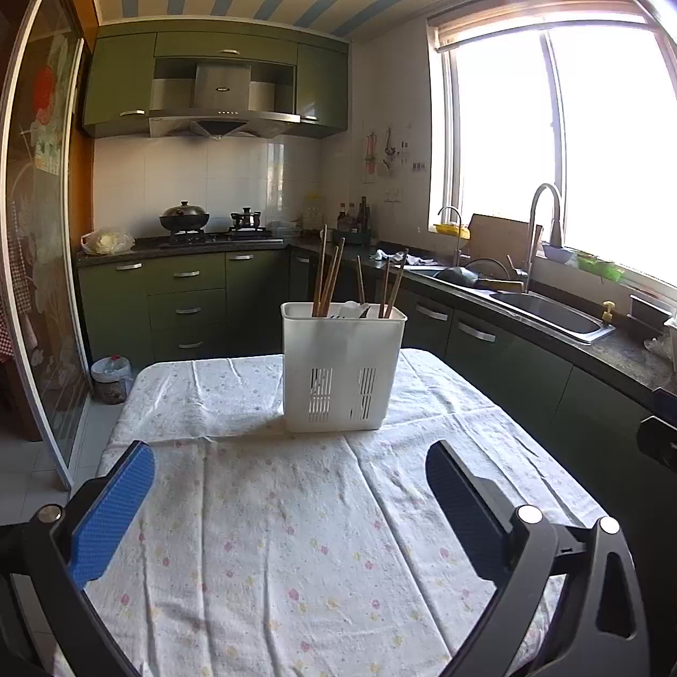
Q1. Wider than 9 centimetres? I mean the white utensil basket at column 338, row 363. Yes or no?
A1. yes

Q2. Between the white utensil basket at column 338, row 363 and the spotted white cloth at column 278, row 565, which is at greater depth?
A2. the white utensil basket

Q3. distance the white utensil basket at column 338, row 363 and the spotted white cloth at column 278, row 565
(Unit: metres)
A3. 0.230 metres

